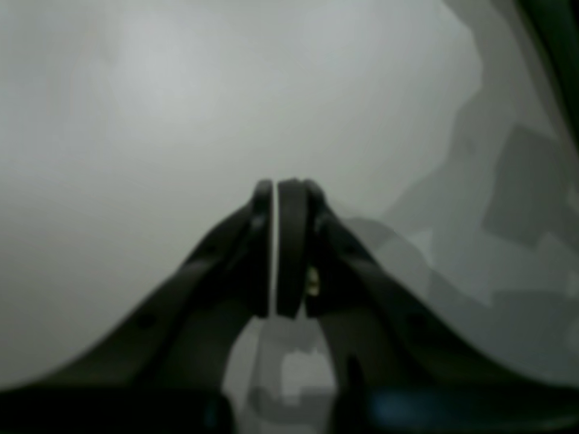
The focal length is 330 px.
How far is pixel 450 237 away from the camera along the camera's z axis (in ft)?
0.524

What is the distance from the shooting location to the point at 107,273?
0.478ft

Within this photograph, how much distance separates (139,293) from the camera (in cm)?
14.6

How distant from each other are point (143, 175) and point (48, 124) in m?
0.047

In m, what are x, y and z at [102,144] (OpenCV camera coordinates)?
(-0.084, -0.032, 0.145)

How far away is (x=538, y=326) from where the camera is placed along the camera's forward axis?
6.61 inches

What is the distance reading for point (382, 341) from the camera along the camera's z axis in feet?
0.205

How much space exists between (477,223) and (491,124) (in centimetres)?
4.8

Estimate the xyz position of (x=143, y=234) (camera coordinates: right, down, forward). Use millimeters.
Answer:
(-66, 8, 147)

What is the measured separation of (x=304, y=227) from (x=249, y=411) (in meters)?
0.107

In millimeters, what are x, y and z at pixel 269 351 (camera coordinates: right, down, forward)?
(-10, 63, 153)

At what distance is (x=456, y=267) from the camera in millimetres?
161

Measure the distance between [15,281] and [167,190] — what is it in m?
0.078

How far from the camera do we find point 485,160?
0.160 m

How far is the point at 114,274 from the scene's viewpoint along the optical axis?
0.479ft

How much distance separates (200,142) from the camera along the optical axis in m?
0.149

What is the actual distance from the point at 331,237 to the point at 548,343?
15.9 cm

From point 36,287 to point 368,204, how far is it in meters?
0.156
